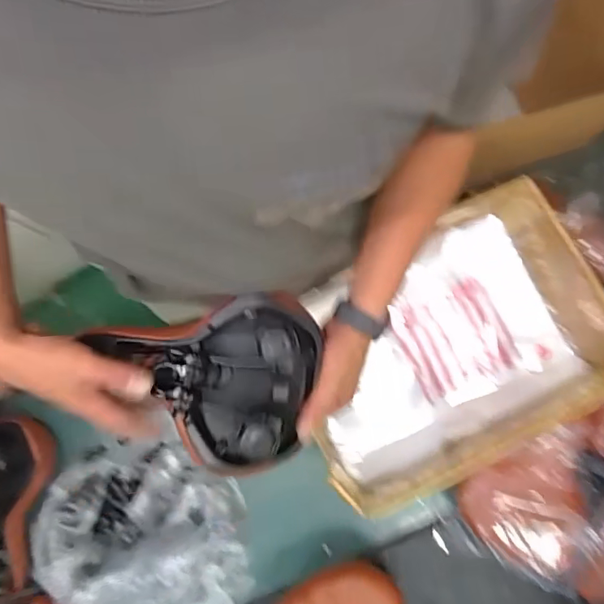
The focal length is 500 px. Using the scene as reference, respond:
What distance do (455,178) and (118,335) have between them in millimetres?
371

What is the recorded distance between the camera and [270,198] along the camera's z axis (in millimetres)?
320

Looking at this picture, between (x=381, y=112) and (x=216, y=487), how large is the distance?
2.208 ft

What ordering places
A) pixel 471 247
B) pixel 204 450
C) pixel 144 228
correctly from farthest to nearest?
1. pixel 471 247
2. pixel 204 450
3. pixel 144 228

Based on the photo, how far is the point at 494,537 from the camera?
2.262 feet

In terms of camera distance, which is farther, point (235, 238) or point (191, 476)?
point (191, 476)

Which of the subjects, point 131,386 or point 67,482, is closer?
point 131,386

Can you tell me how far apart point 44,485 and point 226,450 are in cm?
44.9

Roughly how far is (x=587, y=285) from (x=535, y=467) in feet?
0.85

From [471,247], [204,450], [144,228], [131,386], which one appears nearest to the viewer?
[144,228]

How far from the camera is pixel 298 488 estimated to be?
33.22 inches

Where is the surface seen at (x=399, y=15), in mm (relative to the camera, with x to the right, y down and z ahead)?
(48, -140, 235)

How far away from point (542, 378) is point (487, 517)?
224 millimetres

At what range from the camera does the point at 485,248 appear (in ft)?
2.55

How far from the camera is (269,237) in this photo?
37.9 cm

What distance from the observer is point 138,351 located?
534mm

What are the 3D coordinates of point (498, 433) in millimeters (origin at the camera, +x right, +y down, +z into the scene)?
(258, 170, 641)

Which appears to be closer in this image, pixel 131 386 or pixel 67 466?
pixel 131 386

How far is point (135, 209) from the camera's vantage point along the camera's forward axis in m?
0.33

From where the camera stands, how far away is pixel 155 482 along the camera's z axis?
31.62 inches

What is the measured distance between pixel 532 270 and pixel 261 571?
24.18 inches

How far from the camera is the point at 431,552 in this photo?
0.77 metres

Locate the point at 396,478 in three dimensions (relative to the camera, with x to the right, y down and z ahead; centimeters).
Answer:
(12.6, 22.9, 66.0)
